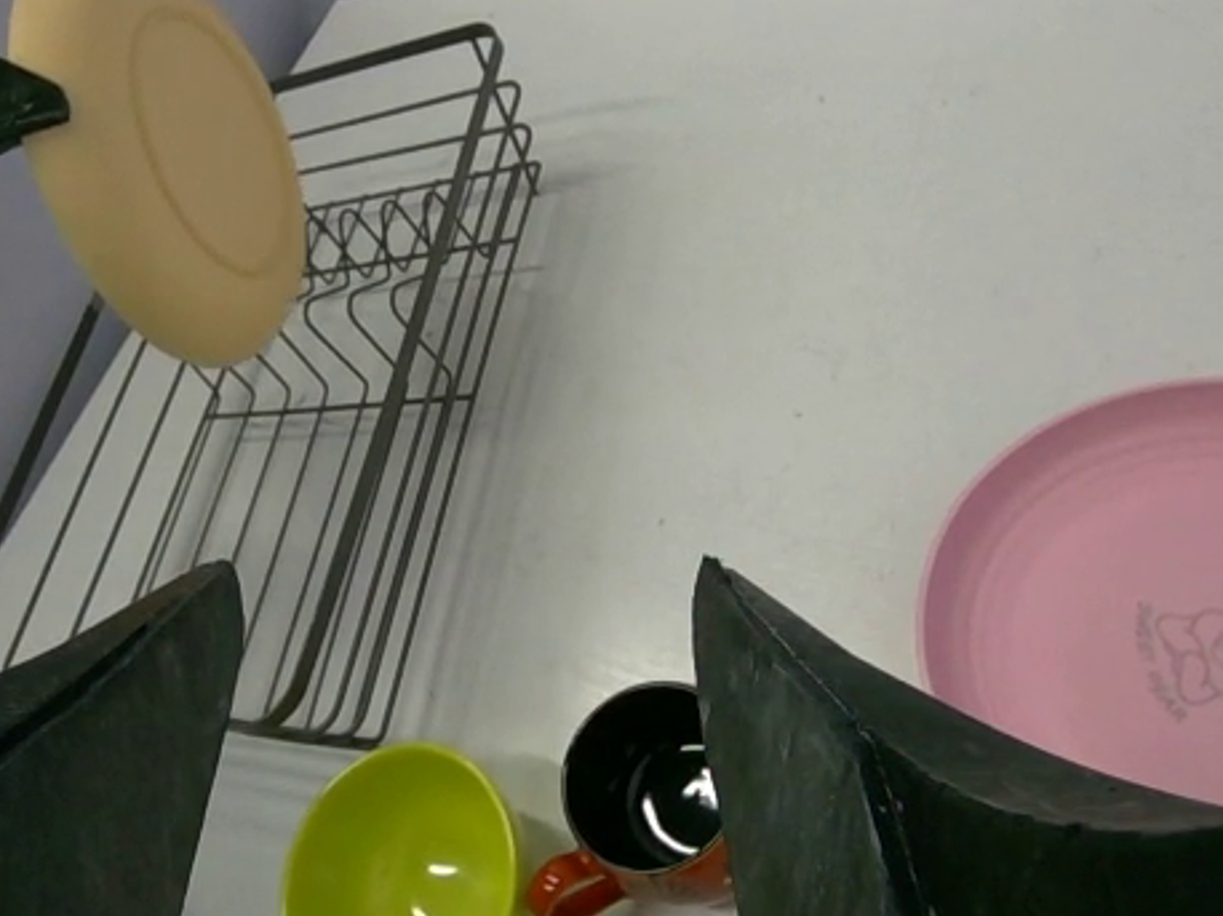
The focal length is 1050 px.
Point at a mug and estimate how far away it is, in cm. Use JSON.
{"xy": [634, 773], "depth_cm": 43.0}
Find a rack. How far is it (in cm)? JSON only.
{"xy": [303, 466], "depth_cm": 65.2}
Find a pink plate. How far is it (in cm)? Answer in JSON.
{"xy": [1128, 580], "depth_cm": 39.3}
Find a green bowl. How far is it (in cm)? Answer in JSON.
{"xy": [404, 861], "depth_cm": 45.8}
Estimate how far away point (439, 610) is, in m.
0.55
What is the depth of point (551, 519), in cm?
54.1
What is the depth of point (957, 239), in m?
0.51
